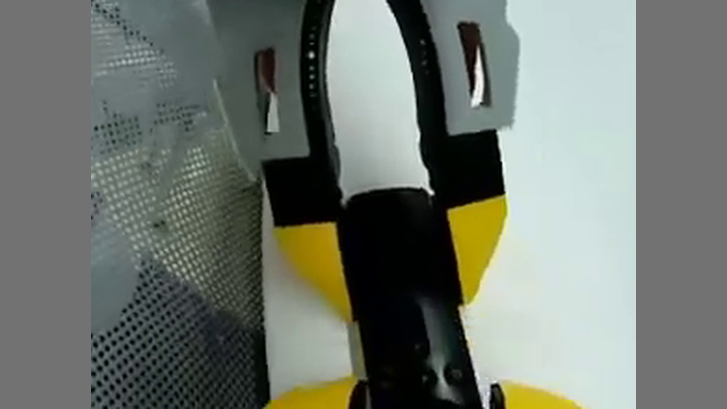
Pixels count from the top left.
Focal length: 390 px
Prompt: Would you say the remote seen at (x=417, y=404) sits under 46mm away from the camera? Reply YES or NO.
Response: NO

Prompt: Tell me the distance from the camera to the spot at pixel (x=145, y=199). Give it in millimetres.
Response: 176mm

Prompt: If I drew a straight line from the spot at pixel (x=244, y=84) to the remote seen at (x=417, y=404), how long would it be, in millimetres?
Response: 115mm

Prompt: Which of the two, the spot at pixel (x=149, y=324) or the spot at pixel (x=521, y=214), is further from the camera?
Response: the spot at pixel (x=521, y=214)

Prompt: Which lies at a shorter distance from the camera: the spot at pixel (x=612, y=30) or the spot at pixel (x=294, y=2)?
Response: the spot at pixel (x=294, y=2)

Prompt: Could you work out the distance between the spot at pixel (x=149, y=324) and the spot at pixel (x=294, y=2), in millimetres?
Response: 144mm

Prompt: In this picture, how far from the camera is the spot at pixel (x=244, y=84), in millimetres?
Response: 116mm

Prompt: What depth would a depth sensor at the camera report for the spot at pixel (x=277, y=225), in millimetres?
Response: 139mm

